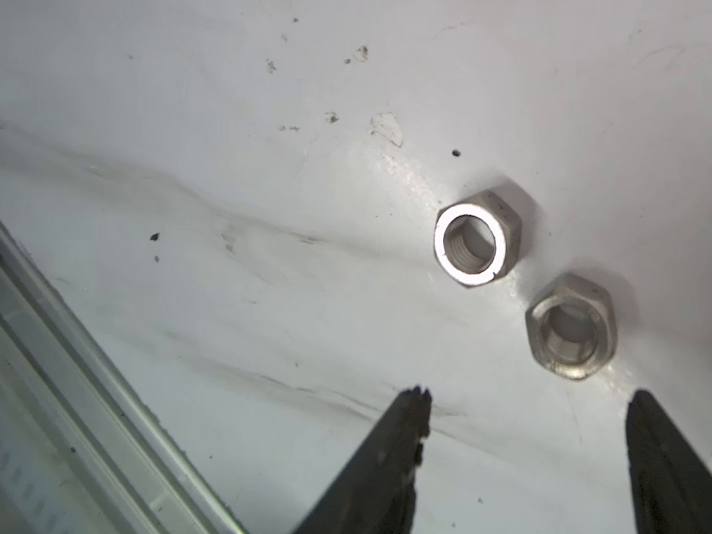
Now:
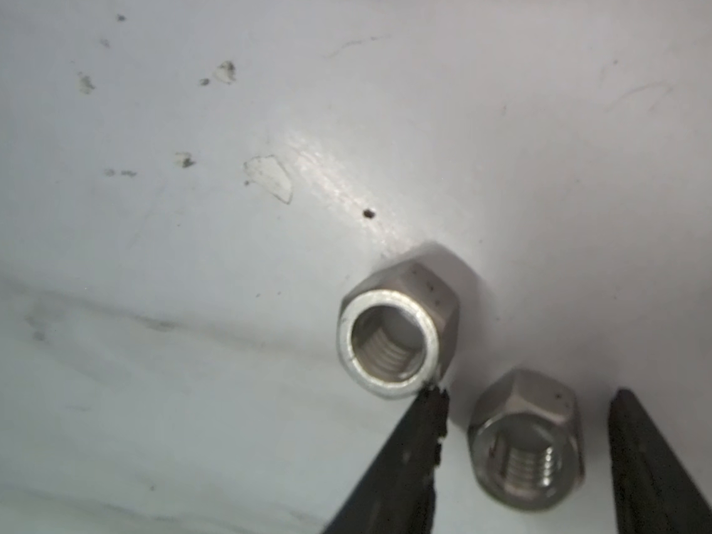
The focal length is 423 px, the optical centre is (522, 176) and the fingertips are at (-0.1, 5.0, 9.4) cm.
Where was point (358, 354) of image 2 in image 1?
[447, 252]
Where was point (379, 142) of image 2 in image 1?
[464, 100]
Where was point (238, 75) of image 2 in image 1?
[370, 55]
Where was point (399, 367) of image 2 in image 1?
[476, 266]
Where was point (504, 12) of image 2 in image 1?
out of view
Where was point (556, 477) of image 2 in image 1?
[593, 358]
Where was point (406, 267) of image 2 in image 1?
[483, 193]
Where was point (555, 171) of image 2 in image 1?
[593, 117]
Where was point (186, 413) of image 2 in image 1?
[323, 307]
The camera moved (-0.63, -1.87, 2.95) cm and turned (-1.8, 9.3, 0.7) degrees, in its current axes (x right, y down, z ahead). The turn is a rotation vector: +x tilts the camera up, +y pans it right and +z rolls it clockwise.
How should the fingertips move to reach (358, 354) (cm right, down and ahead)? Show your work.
Match in image 1: (447, 252)
Lens distortion: small
Without the rotation = (447, 252) rotated by (1.8, -9.3, -0.7) degrees = (375, 243)
Parallax in y = 243 − 354 = -111 px
Pixels from centre = 243 − 176 = 67 px
Depth = (focal length × move down − pixels from centre × move ahead) ÷ parallax = (423 × (-1.87) − 67 × 2.95) ÷ (-111) = (-791.01 − 197.65) ÷ (-111) = -988.66 ÷ (-111) = 8.9 cm
Right of the camera ≈ -3.5 cm
Down from the camera ≈ 3.5 cm
From the fingertips = (right, down, depth) − fingertips = (-3.5, 3.5, 8.9) − (-0.1, 5.0, 9.4) = (-3.4, -1.5, -0.5) cm
Between the fingers? maybe
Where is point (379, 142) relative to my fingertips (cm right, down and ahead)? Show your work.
Match in image 1: (464, 100)
Lens distortion: small
Without the rotation = (464, 100) rotated by (1.8, -9.3, -0.7) degrees = (390, 84)
Parallax in y = 84 − 142 = -58 px
Pixels from centre = 84 − 176 = -92 px
Depth = (focal length × move down − pixels from centre × move ahead) ÷ parallax = (423 × (-1.87) − (-92) × 2.95) ÷ (-58) = (-791.01 − (-271.4)) ÷ (-58) = -519.61 ÷ (-58) = 9.0 cm
Right of the camera = (x − centre x) × depth ÷ focal length = (379 − 522) × 9.0 ÷ 423 = -3.0 cm
Down from the camera = (y − centre y) × depth ÷ focal length = (142 − 176) × 9.0 ÷ 423 = -0.7 cm
From the fingertips = (right, down, depth) − fingertips = (-3.0, -0.7, 9.0) − (-0.1, 5.0, 9.4) = (-2.9, -5.7, -0.4) cm
Between the fingers? no
